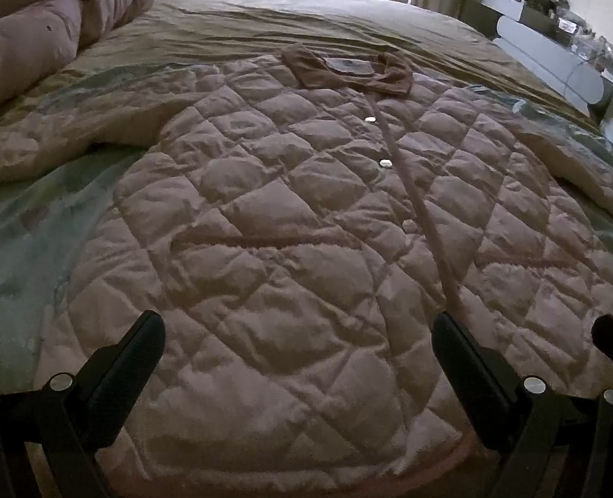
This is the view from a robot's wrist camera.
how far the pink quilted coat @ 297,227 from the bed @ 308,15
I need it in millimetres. approximately 964 millimetres
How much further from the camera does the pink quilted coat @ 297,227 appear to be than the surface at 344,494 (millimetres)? approximately 119 millimetres
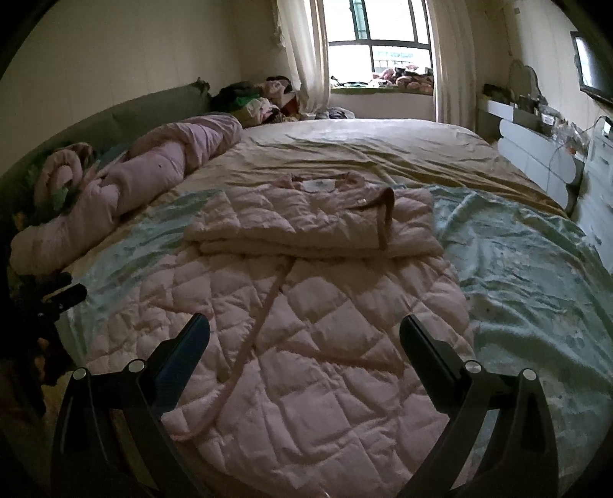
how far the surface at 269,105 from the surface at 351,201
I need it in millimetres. approximately 2018 millimetres
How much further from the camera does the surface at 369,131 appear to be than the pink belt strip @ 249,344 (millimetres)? approximately 894 millimetres
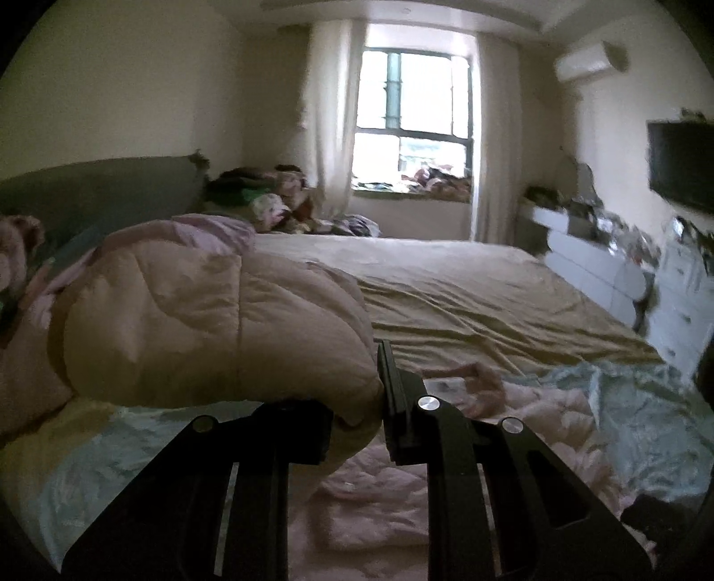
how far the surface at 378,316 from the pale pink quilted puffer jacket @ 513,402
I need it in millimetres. approximately 442 millimetres
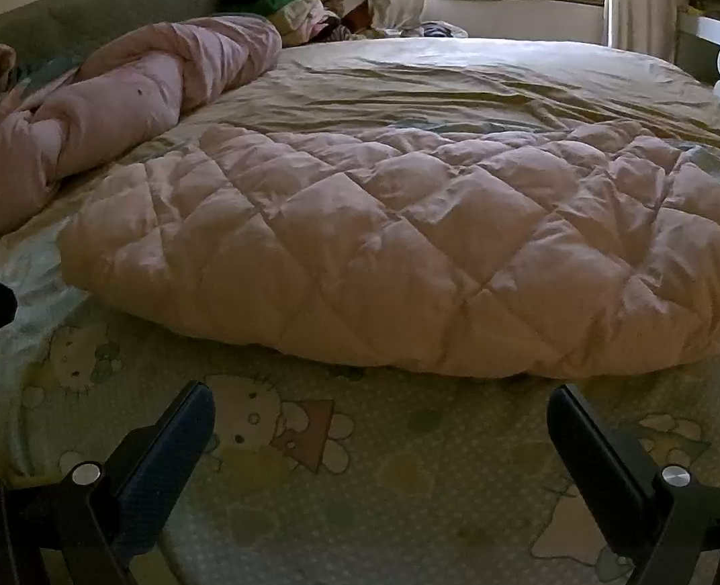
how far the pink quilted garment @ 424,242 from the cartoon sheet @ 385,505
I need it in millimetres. approximately 165 millimetres
